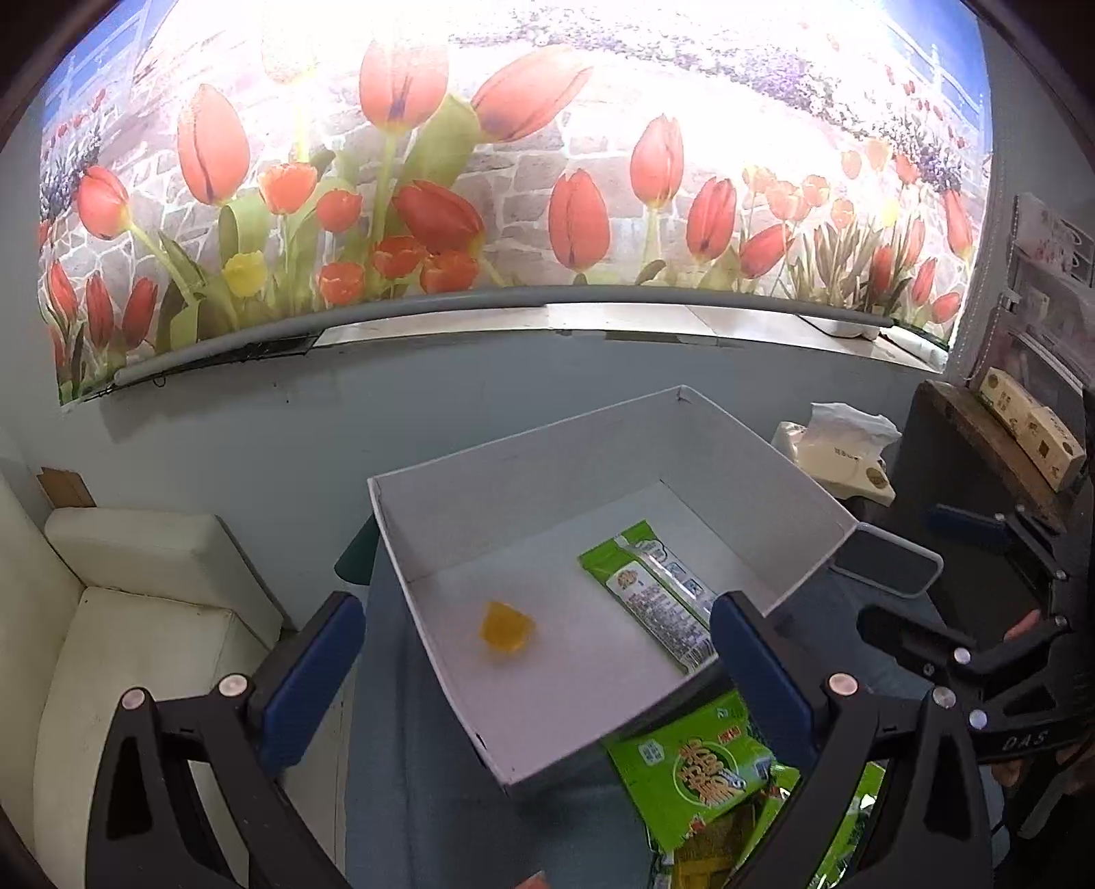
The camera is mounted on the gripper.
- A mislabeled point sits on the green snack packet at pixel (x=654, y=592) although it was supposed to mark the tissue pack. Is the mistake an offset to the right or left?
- Left.
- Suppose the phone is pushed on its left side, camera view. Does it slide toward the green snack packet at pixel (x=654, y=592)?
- No.
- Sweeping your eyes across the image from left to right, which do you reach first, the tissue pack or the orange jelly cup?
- The orange jelly cup.
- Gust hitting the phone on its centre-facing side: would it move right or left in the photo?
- Right.
